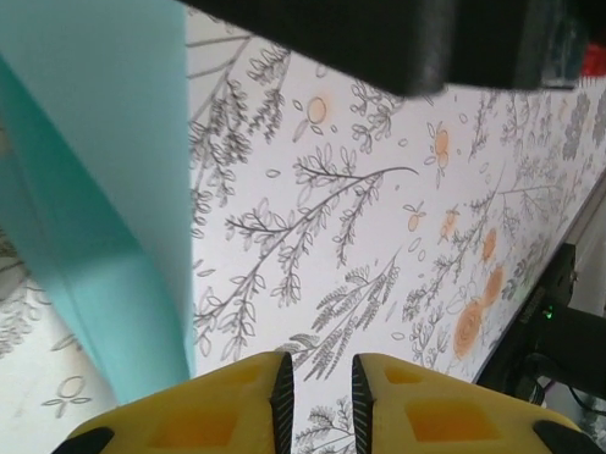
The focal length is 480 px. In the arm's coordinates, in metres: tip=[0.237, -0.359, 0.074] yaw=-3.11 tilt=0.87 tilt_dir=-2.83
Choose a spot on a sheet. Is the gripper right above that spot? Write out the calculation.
Sheet: at (67, 150)
Spot straight below the gripper: (164, 293)
Offset right in the picture ~ -0.021 m
Offset up in the picture ~ 0.042 m
Picture right, in the arm's axes = (cos(yaw), sin(yaw)) = (cos(-3.11), sin(-3.11)) = (-1.000, -0.032)
Picture up, in the arm's axes = (-sin(yaw), cos(yaw)) = (0.032, -1.000)
Move = offset right * picture right + offset up * picture up = -0.021 * (-1.000, -0.032) + 0.042 * (0.032, -1.000) = (0.022, -0.041) m
New position = tip + move = (0.237, -0.359) + (0.022, -0.041) = (0.259, -0.400) m
Length of the move = sqrt(0.022**2 + (-0.041)**2) = 0.047 m
Lined up (within 0.02 m)? 0.047 >= 0.02, so no
